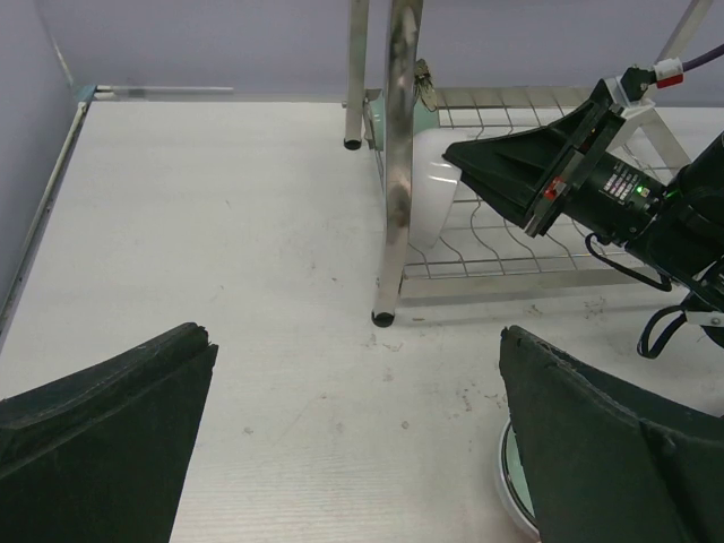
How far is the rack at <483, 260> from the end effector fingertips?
About 415 mm from the rack at <483, 260>.
